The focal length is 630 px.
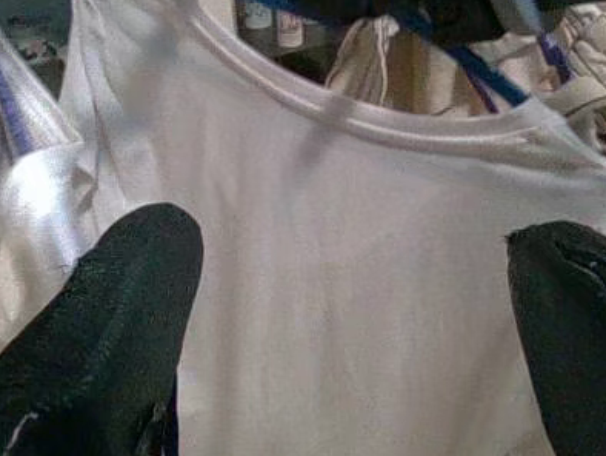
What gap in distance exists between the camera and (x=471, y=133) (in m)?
0.300

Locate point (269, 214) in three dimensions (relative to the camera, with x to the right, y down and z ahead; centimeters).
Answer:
(-2.0, -0.8, 37.3)

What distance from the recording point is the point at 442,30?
23.9cm

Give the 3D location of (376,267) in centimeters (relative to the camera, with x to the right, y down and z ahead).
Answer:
(4.2, 2.2, 36.0)

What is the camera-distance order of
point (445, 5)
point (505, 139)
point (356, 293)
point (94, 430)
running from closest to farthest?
point (94, 430)
point (445, 5)
point (505, 139)
point (356, 293)

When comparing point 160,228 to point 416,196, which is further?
point 416,196

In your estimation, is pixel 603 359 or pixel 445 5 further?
pixel 445 5

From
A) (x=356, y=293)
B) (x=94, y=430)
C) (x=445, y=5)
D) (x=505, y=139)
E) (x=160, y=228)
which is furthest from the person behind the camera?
(x=356, y=293)

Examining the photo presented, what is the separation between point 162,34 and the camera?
0.349 metres

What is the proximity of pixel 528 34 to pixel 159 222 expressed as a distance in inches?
7.07

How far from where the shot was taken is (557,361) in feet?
0.279

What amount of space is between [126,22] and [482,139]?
20.8cm

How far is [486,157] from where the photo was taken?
305 mm

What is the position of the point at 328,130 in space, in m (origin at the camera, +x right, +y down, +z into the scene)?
(0.014, -0.053, 0.340)

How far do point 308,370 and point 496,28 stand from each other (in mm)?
245

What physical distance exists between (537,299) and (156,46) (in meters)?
0.315

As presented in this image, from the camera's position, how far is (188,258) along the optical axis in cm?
9.8

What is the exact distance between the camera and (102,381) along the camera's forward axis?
6.4 centimetres

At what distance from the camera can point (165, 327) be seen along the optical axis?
0.084m

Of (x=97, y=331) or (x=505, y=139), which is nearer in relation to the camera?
(x=97, y=331)

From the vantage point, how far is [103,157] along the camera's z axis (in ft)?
1.209

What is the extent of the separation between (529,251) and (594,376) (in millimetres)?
20
